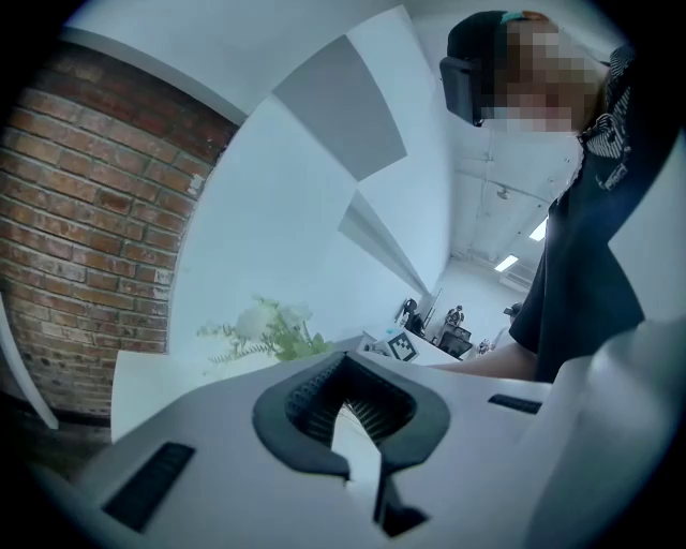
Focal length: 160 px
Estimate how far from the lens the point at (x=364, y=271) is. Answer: About 1.18 m
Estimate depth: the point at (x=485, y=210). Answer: About 2.08 m
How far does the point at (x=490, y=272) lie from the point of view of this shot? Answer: About 3.51 m
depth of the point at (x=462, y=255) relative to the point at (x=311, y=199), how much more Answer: About 3.31 m
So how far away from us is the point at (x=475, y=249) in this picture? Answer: About 3.28 m
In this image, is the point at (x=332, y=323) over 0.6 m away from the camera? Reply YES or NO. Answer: YES
